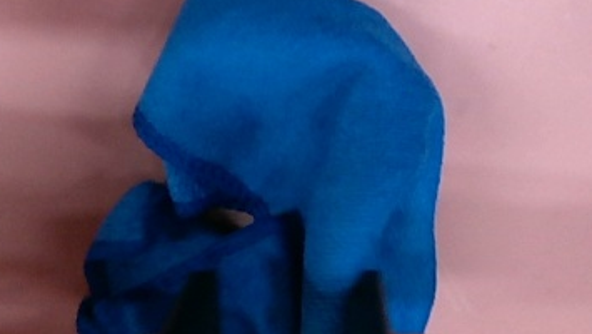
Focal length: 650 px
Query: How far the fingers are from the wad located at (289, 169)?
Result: approximately 35 mm
